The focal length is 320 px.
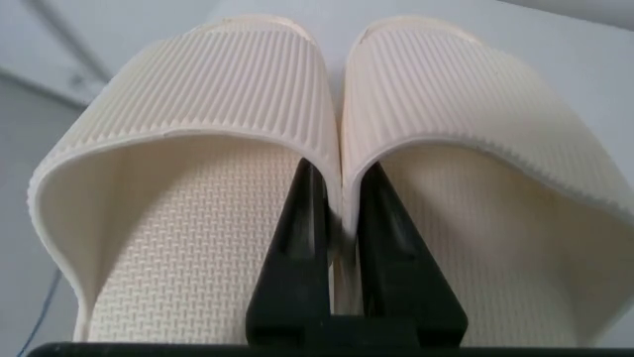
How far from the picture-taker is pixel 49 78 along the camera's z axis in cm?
79.6

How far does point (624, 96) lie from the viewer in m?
0.267
